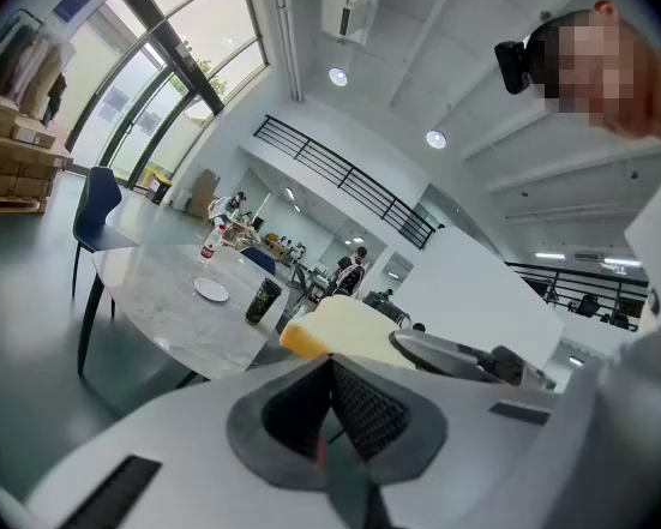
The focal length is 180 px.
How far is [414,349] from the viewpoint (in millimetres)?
137

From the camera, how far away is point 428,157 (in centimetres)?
438.6

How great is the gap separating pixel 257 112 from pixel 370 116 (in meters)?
3.12

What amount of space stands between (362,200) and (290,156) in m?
2.34

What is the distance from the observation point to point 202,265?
81.0 centimetres

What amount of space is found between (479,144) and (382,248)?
4.05 metres

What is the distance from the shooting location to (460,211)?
4993 millimetres

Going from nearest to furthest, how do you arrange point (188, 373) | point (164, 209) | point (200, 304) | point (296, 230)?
point (188, 373), point (200, 304), point (164, 209), point (296, 230)

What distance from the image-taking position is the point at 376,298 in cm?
394.6

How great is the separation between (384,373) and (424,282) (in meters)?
4.64

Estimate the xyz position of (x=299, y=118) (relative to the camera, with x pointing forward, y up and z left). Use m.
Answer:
(4.379, 4.268, 0.888)

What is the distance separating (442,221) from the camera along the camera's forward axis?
5.12 metres

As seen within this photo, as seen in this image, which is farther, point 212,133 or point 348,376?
point 212,133

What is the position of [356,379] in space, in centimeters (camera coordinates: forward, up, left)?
(8.1, -5.7, -1.3)

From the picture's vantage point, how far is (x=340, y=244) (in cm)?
668.6

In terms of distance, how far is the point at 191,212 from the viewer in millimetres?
3894

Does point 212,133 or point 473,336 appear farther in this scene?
point 212,133

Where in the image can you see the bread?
(344, 326)
